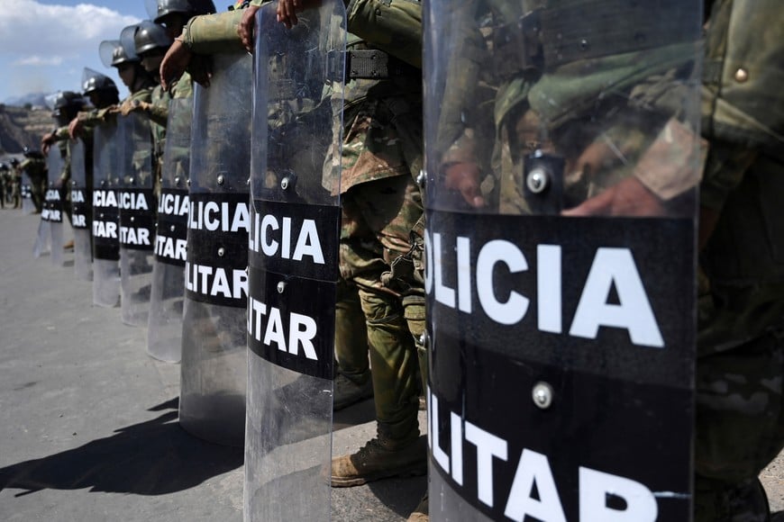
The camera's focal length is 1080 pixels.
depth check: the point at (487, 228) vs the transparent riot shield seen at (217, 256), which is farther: Between the point at (487, 228) and the transparent riot shield seen at (217, 256), the object deeper in the scene is the transparent riot shield seen at (217, 256).
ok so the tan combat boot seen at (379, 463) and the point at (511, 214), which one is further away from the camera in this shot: Of the tan combat boot seen at (379, 463) and the point at (511, 214), the more distant from the viewpoint is the tan combat boot seen at (379, 463).
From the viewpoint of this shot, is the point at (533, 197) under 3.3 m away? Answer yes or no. yes
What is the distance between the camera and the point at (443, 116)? The camera's distance to the point at (443, 116) comes out to 2.23 m.
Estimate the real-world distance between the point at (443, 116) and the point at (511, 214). A string stretched from the point at (443, 116) to the point at (511, 214) would measure 0.28 m.
